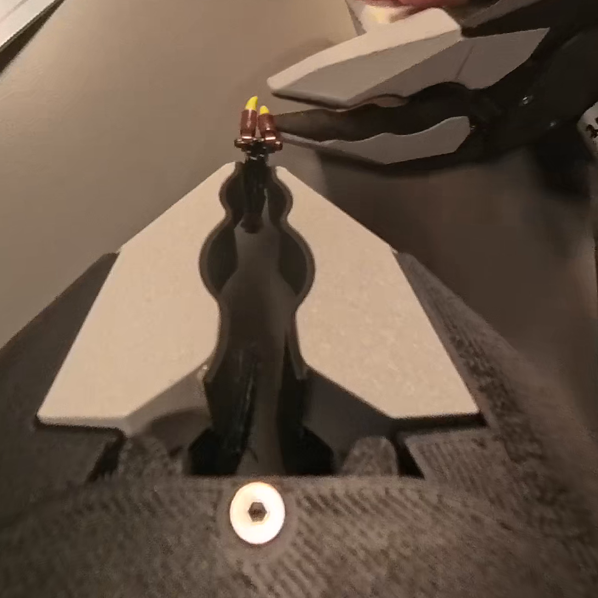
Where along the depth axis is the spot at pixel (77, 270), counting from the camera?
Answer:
0.138 meters
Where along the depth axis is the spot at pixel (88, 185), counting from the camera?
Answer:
0.144 meters
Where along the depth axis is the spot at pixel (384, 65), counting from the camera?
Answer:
0.135 meters
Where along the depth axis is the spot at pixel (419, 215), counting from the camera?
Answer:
0.230 meters
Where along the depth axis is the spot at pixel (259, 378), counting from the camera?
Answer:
0.167 meters
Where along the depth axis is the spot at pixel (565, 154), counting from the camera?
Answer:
0.325 meters
